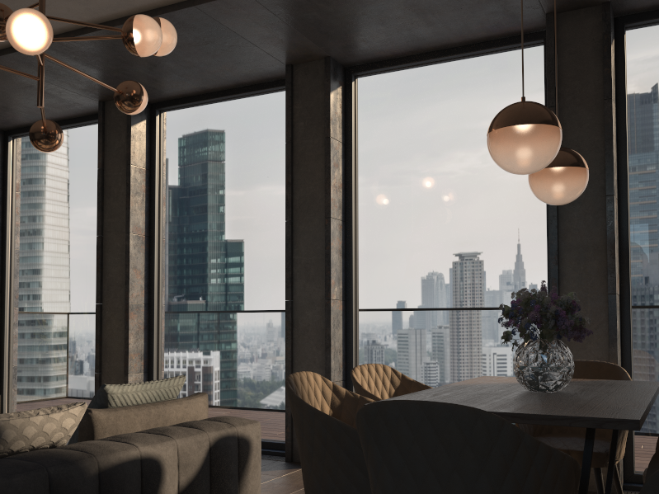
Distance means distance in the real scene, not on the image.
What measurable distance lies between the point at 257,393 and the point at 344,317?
1.01 m

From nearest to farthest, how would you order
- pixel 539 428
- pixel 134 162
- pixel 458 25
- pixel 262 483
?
pixel 539 428 < pixel 262 483 < pixel 458 25 < pixel 134 162

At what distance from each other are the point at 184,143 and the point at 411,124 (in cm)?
209

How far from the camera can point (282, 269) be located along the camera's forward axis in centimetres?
584

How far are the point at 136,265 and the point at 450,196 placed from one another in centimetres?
276

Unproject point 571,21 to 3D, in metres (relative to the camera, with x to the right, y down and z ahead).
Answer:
(1.53, -1.42, 4.78)

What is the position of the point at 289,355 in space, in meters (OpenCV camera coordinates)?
(-0.30, 0.81, 5.40)

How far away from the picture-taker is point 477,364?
5.09 metres

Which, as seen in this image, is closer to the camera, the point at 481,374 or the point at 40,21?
the point at 40,21

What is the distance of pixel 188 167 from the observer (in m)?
6.35

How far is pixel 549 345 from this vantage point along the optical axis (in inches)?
104

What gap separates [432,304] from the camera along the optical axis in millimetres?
5268

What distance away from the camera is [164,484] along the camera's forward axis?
261 centimetres

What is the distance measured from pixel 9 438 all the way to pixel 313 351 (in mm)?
3233

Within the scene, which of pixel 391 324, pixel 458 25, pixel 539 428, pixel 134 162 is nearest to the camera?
pixel 539 428

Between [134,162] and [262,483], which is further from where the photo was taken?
[134,162]

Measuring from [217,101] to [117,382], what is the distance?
256 centimetres

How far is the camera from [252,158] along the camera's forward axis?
6.07m

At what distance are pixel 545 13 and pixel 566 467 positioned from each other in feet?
12.4

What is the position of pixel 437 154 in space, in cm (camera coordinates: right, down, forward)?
(78, -67, 537)

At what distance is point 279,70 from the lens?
19.0 ft

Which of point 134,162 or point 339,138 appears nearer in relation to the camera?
point 339,138

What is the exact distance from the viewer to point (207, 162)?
6267 millimetres
